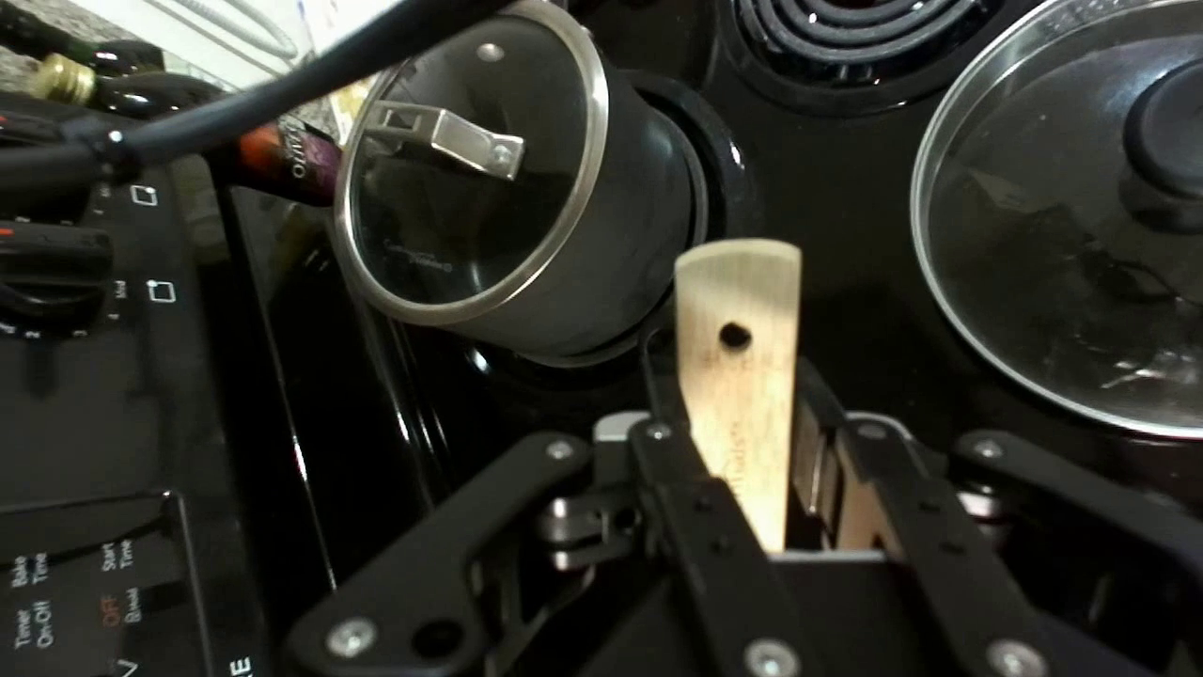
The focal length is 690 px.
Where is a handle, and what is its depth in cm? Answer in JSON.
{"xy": [415, 123], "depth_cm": 31.1}
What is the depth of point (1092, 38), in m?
0.320
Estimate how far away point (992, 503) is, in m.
0.115
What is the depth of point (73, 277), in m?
0.328
